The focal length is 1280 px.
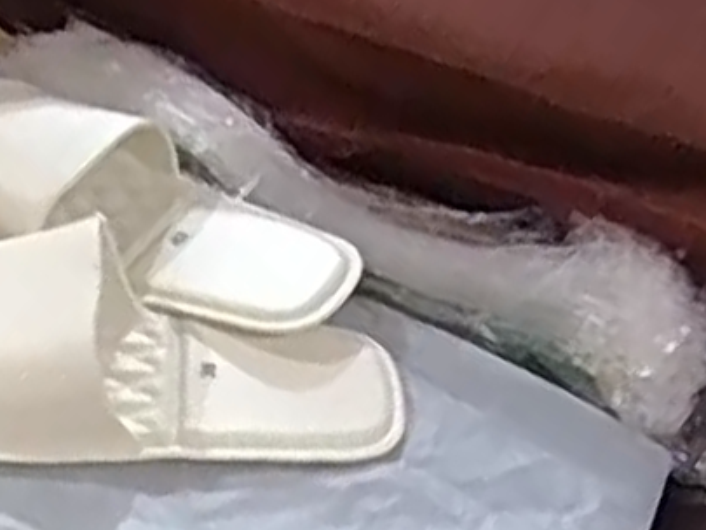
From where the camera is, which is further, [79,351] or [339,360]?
[339,360]

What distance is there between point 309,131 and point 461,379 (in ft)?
0.58

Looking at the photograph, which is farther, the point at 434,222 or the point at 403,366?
the point at 434,222

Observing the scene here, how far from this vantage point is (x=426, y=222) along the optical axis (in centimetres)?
69.9

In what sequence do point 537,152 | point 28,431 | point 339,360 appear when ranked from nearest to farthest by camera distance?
1. point 28,431
2. point 339,360
3. point 537,152

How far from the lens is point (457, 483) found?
0.58 m

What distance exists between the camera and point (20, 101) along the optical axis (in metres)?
0.69

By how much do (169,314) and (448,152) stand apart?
178 mm

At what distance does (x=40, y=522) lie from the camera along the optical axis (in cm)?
51.0

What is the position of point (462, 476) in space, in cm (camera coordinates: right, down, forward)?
(5.0, 9.6, 58.3)

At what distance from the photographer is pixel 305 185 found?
0.70 metres

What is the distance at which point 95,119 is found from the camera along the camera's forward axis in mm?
665

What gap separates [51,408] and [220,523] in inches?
3.45

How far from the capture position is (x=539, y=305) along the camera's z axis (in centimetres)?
65.8

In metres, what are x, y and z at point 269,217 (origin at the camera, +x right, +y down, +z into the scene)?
(-0.044, -0.025, 0.678)

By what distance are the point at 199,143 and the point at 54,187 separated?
0.345 feet

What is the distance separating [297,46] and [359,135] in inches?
2.45

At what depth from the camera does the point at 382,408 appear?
0.60 meters

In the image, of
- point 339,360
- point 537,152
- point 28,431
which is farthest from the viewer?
point 537,152

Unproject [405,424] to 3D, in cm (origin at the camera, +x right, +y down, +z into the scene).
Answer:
(2.4, 7.5, 60.4)

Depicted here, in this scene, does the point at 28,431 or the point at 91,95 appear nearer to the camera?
the point at 28,431

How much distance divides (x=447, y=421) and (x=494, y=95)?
0.18m

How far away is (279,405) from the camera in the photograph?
587 mm
